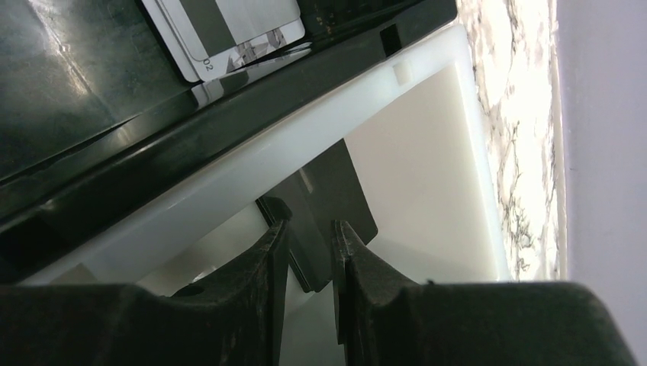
Query: After the wrist spins the camera half a turn around its viewing axis, where would the greyish-silver card at pixel (230,31) be relative to the black card at pixel (328,201): left or right?
Result: right
Query: Suppose the black card at pixel (328,201) leans over sideways onto the greyish-silver card at pixel (230,31). Which side of the black card at pixel (328,201) should be propped, left or right, camera's view?
Result: left
Query: If the robot must leave behind whichever item appears nearer the top of the photo, which of the black card at pixel (328,201) or the greyish-silver card at pixel (230,31) does it take?
Result: the black card
Query: If a horizontal line sweeps up the photo from its bottom edge, which would it touch first, the greyish-silver card at pixel (230,31) or the black card at pixel (328,201)?
Result: the black card
